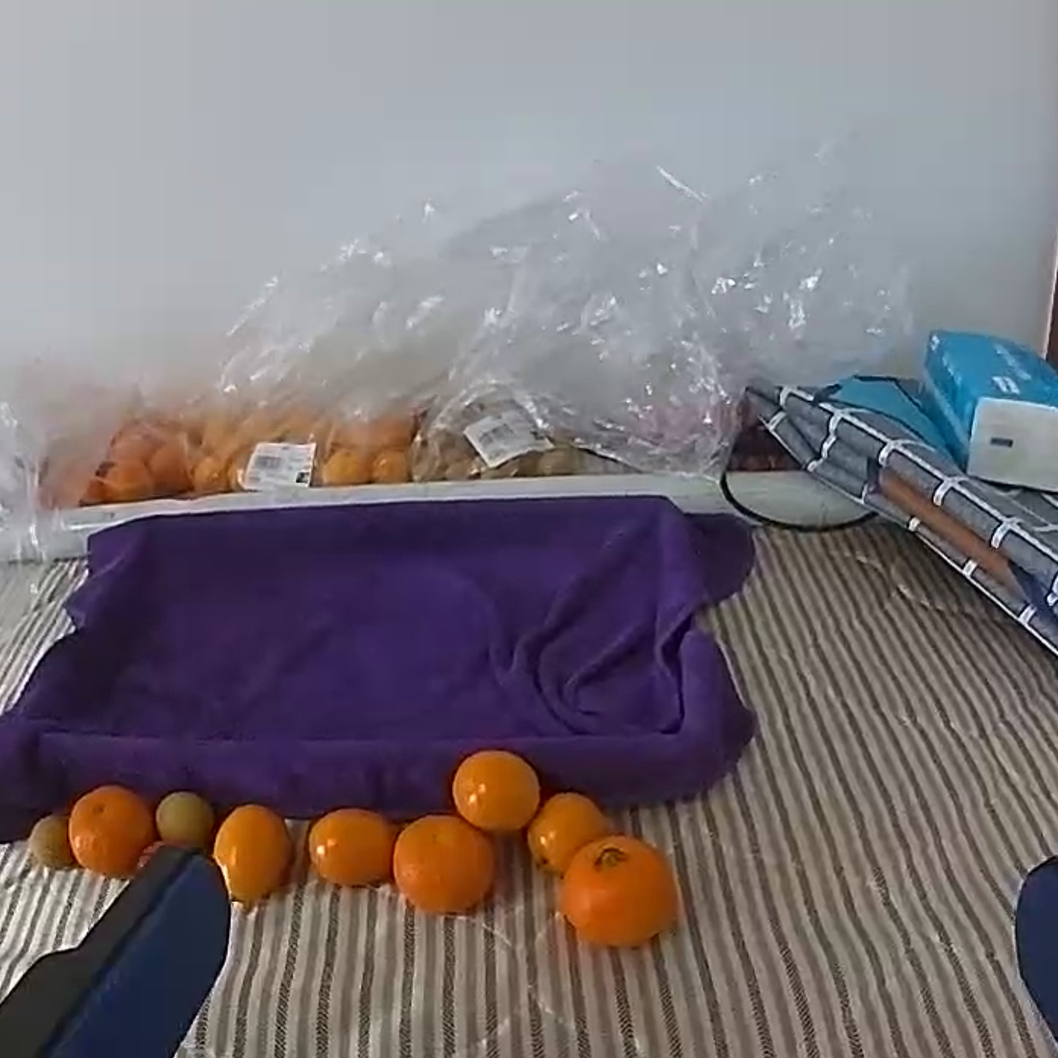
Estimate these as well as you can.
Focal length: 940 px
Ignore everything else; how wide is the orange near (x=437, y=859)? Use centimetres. Looks like 4 centimetres.
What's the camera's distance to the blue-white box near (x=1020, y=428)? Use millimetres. Its depth is about 539 millimetres.
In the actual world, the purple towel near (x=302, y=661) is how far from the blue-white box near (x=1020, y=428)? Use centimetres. roughly 44 centimetres
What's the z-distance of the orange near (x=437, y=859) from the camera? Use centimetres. The depth is 34 centimetres.
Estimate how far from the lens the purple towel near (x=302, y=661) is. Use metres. I'd say 0.47 metres.
